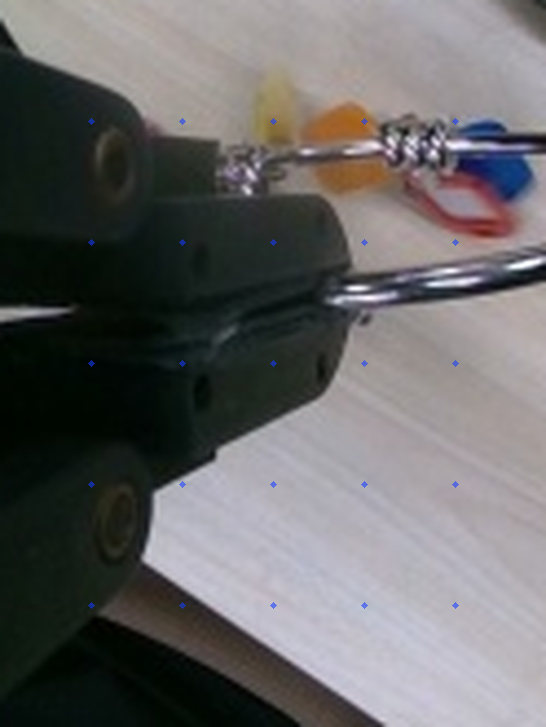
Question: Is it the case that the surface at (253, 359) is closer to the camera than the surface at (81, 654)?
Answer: yes

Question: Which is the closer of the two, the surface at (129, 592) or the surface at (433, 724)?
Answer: the surface at (433, 724)

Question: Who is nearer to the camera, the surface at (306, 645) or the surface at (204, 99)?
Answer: the surface at (204, 99)

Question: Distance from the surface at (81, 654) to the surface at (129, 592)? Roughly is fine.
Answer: approximately 0.03 m

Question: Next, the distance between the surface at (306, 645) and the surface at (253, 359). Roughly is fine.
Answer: approximately 0.23 m

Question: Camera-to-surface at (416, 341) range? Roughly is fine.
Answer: approximately 0.27 m

